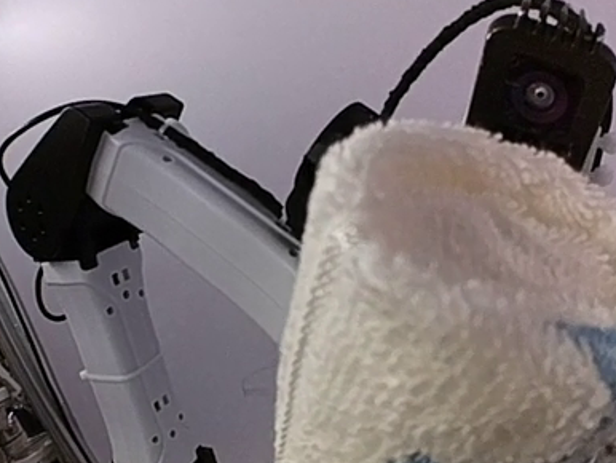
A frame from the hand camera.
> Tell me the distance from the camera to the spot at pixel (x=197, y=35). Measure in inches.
around 23.3 inches
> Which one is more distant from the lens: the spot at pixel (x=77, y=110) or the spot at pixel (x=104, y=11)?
the spot at pixel (x=104, y=11)
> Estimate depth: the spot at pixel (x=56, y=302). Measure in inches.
around 14.9 inches
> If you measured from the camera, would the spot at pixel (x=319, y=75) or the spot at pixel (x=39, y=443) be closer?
the spot at pixel (x=319, y=75)
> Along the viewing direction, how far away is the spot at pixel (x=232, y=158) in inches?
around 24.0 inches
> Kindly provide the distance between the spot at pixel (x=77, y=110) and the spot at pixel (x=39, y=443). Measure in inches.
around 25.7 inches
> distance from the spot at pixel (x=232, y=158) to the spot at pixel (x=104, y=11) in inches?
around 9.8 inches
